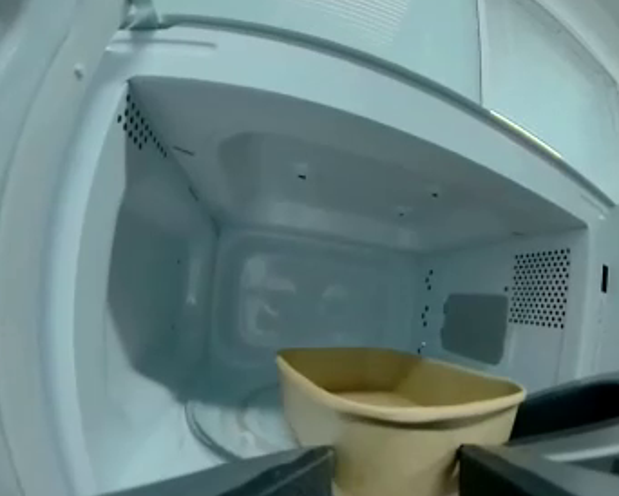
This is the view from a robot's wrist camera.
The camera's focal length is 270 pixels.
depth reading for the surface at (395, 165): 6.0 in
the surface at (176, 462) depth value: 4.7 in
container position in the image: (399, 417)
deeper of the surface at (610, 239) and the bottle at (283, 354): No bottle in this image
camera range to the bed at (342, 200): Can't see any bed
